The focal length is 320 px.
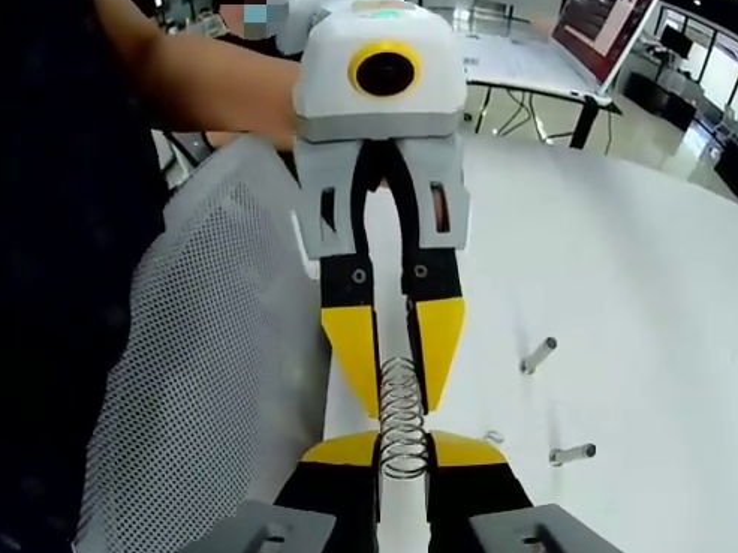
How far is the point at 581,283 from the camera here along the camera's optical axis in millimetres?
314

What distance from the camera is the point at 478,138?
1.664 feet

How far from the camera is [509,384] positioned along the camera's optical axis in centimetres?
25.7

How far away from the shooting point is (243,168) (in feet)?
0.790

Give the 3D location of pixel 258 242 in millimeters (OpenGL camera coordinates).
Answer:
(-96, 30, -261)

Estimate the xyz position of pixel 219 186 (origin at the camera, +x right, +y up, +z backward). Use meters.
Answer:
(-0.118, 0.071, -0.223)

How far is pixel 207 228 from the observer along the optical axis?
214mm

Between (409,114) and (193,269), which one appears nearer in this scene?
(409,114)

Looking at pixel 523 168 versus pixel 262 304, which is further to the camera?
pixel 523 168

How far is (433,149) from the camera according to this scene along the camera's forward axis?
0.146 metres

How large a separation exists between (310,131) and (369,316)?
0.293 ft

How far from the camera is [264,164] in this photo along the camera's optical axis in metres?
0.262

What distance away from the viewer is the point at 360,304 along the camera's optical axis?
5.13 inches

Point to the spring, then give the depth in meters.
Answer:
(404,415), 0.117 meters

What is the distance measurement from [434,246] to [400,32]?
9.2 cm

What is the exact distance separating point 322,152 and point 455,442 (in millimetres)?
137

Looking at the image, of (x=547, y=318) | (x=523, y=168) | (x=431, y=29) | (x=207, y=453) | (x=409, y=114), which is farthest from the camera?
(x=523, y=168)

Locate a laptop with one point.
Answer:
(608, 18)

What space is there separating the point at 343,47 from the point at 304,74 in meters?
0.021
